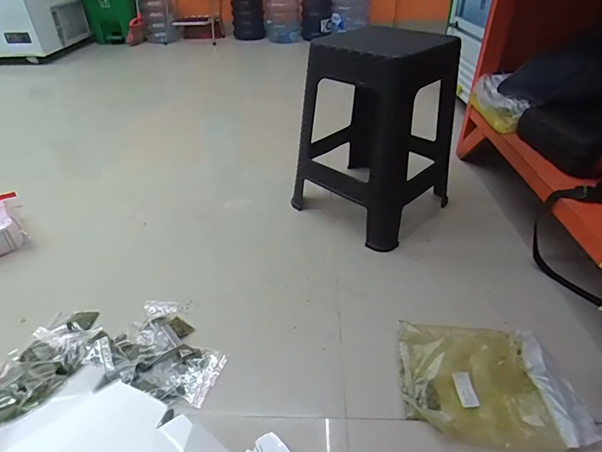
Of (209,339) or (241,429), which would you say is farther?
(209,339)

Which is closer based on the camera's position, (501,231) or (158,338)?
(158,338)

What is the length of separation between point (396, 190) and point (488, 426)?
1.757 feet

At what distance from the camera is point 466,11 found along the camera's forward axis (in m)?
2.06

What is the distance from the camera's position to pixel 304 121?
1.04 m

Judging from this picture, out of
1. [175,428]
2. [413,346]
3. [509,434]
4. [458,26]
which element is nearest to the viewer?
[175,428]

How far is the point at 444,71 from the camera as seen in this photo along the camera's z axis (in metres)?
1.00

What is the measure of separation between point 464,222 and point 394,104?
468mm

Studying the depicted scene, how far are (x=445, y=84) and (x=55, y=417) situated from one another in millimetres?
1072

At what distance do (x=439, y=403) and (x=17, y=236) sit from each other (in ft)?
3.60

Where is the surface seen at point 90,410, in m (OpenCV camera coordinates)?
(-0.263, 0.230, 0.481)

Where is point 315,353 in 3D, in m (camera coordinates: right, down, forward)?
(0.029, 0.254, 0.767)

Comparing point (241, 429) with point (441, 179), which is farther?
point (441, 179)

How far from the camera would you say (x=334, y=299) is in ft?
2.84

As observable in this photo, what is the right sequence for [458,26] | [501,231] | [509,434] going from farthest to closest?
[458,26], [501,231], [509,434]

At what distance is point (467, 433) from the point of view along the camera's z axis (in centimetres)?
63.5

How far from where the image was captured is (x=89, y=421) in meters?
0.47

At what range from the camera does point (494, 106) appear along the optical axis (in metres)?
1.21

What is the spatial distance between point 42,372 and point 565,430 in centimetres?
87.2

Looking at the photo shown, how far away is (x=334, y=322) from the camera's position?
82.0 cm

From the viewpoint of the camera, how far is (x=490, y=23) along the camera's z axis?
130.2 centimetres

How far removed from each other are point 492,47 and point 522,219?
63.1 centimetres

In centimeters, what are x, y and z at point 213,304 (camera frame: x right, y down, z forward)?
(-19.5, 17.4, 85.3)
